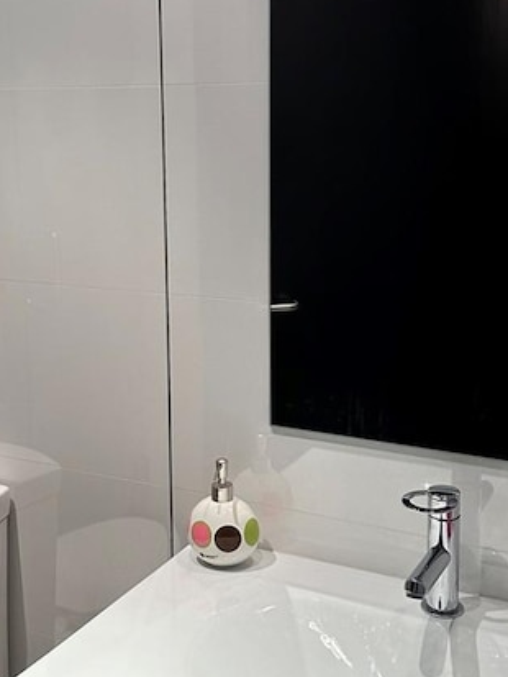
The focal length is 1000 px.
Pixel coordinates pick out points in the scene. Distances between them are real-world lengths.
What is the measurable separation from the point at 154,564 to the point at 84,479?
177mm

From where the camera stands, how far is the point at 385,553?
1.42 metres

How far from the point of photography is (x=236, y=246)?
4.73 ft

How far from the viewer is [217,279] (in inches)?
57.9

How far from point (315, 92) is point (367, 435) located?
1.56ft

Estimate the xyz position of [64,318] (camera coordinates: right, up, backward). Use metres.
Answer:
(-0.30, 0.03, -1.58)

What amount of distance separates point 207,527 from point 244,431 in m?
0.16

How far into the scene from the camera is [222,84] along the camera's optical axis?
1.40 meters

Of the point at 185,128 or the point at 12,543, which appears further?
the point at 12,543

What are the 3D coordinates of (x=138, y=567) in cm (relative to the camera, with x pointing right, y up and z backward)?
(-18, -36, -160)

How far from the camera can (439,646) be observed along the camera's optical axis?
4.12 ft

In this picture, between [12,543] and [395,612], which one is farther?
[12,543]

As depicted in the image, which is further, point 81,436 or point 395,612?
point 81,436

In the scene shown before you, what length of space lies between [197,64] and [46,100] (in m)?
0.26

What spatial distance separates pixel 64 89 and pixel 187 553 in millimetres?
719

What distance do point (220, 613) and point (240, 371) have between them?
351 mm

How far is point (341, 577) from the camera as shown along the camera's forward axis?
55.5 inches

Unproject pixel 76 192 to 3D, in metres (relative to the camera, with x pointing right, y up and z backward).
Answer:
(-0.27, 0.23, -1.53)

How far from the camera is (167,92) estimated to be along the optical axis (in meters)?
1.44

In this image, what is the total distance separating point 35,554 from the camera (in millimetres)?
1694

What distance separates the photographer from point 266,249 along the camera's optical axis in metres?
1.42
